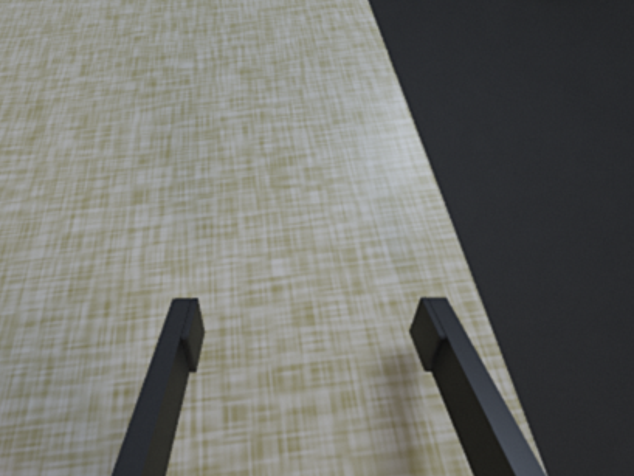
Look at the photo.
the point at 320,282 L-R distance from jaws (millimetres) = 7 to the right
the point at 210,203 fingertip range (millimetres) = 70
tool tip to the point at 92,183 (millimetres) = 124
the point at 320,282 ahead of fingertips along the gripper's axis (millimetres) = 21
